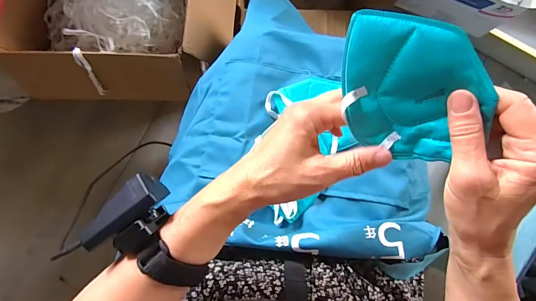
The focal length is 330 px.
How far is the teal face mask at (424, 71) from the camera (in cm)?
24.5
